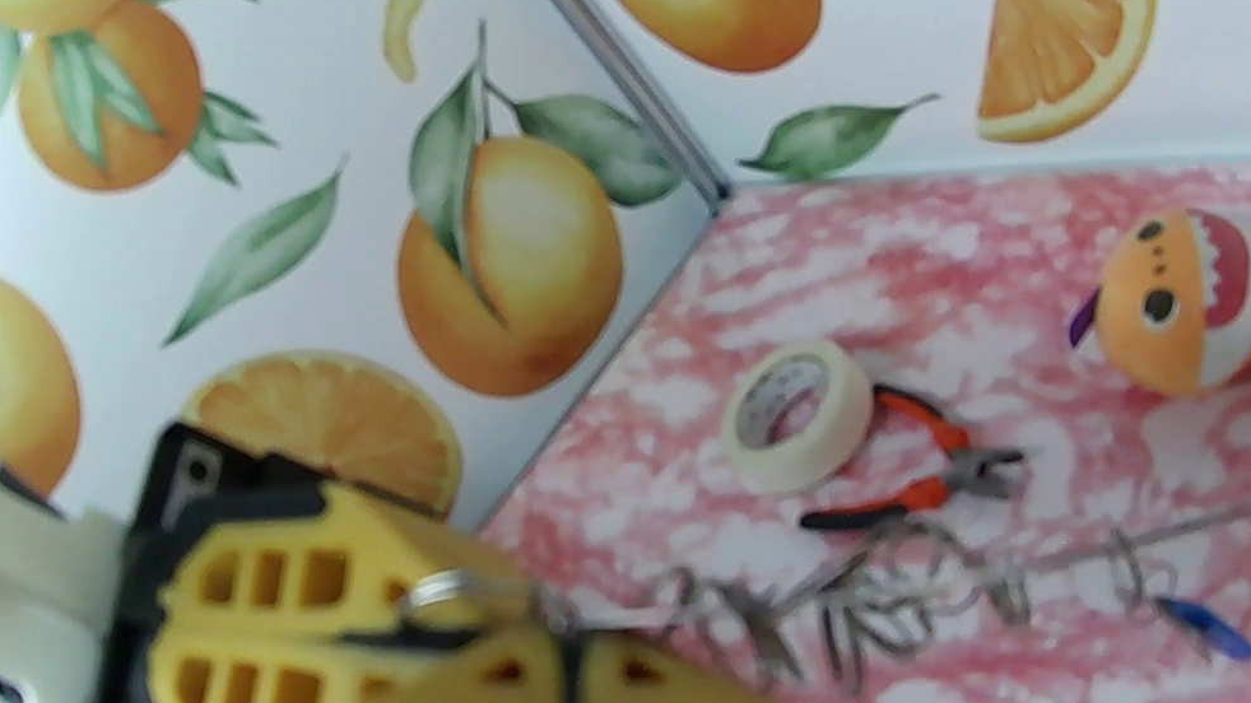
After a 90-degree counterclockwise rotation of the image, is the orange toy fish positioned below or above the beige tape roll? Above.
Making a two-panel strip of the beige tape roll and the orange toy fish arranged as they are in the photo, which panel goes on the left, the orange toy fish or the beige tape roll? The beige tape roll.
